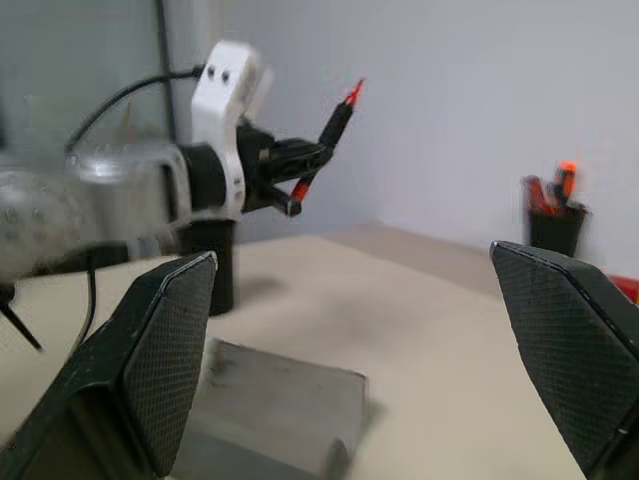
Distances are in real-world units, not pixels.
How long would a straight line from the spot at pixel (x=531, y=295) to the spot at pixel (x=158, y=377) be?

Roughly 7.5 cm in a straight line.

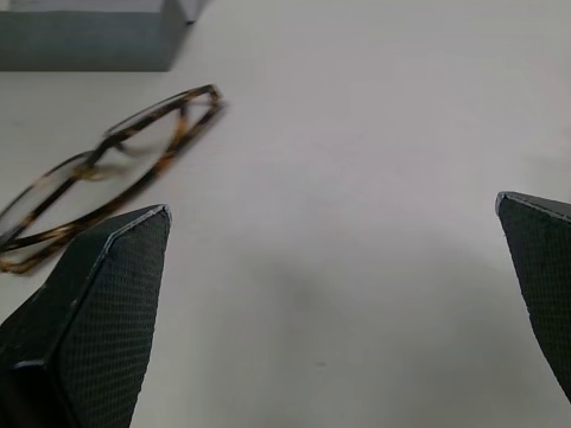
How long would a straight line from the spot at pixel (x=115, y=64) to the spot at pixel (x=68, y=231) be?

Roughly 13.5 cm in a straight line.

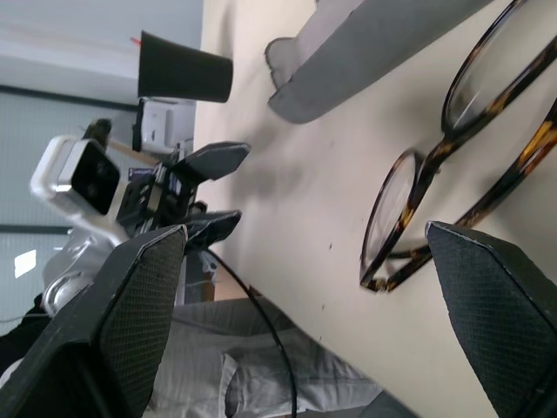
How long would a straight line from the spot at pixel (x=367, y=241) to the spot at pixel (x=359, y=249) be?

Roughly 1.0 cm in a straight line.

